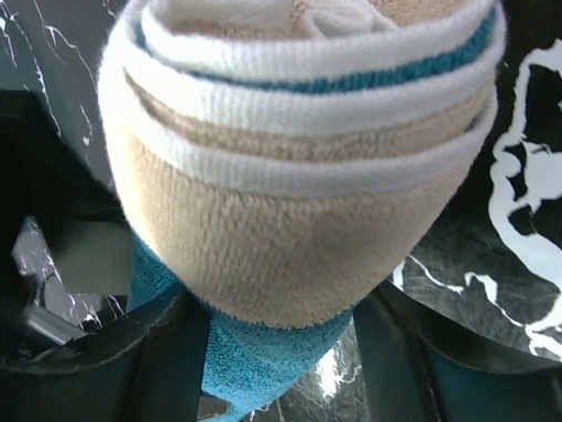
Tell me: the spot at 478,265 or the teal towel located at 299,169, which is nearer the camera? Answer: the teal towel located at 299,169
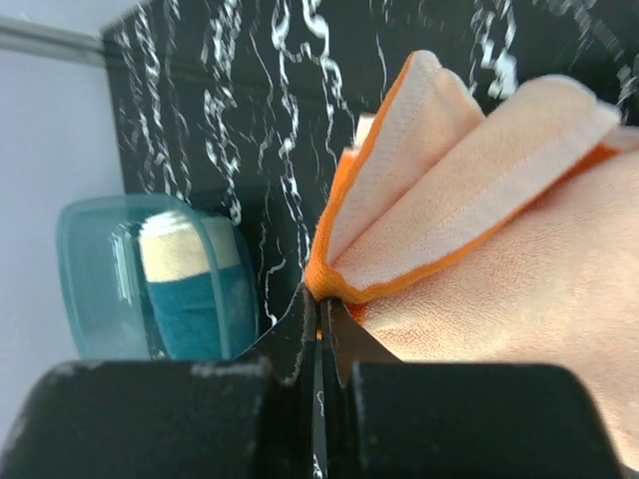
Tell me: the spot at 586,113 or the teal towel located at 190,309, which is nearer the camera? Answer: the spot at 586,113
